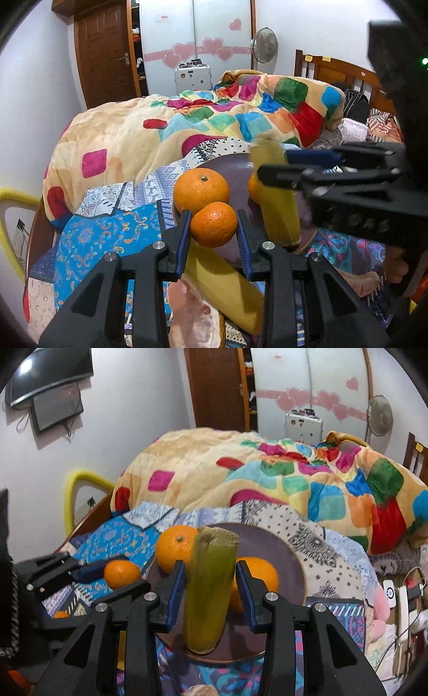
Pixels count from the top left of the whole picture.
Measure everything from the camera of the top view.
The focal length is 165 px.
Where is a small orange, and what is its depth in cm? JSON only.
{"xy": [214, 225], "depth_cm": 9.5}
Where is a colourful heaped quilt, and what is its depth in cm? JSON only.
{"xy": [187, 123], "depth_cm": 45.3}
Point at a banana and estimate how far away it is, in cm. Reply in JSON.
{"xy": [278, 198], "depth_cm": 13.3}
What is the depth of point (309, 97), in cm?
50.6
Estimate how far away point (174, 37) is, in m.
1.34
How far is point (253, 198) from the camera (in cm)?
20.1
